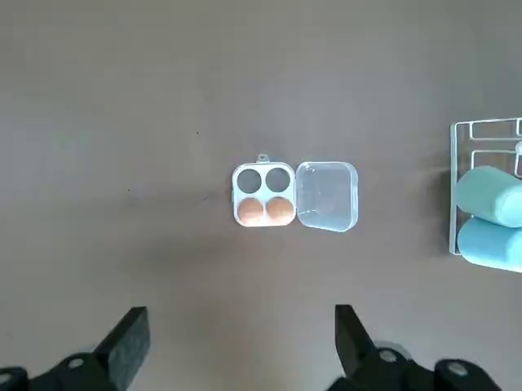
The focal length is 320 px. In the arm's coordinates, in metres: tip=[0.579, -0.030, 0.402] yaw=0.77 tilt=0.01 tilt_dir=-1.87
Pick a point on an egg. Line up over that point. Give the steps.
Egg: at (280, 208)
Going straight down, the gripper lands at: (259, 204)
Error right in the picture ≈ 0.033 m
Error up in the picture ≈ -0.006 m
Picture right, in the arm's axes = (cos(yaw), sin(yaw)) = (cos(0.77), sin(0.77)) = (0.718, 0.696)
Picture up, in the arm's axes = (-sin(yaw), cos(yaw)) = (-0.696, 0.718)
Move = error right * picture right + error up * picture up = 0.033 * (0.718, 0.696) + (-0.006) * (-0.696, 0.718) = (0.028, 0.019) m
Target = tip + move = (0.579, -0.030) + (0.028, 0.019) = (0.607, -0.011) m
Distance to move = sqrt(0.028^2 + 0.019^2) = 0.034 m
Lined up before moving (within 0.02 m)? 0.034 >= 0.02, so no
